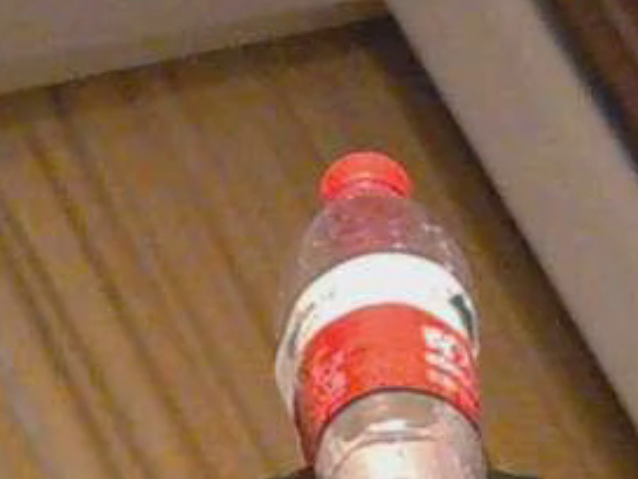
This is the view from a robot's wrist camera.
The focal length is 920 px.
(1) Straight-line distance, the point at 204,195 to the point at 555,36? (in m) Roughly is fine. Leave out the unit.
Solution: 1.1
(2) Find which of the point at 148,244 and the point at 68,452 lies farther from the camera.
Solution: point at 148,244
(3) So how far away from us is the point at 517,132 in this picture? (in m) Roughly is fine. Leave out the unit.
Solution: 2.6
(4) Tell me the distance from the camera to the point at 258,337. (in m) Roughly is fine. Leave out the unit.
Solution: 2.6
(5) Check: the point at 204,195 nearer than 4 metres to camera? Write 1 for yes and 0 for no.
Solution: 1
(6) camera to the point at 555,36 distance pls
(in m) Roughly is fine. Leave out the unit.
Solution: 2.4
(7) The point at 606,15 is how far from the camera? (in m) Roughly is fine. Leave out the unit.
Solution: 2.3
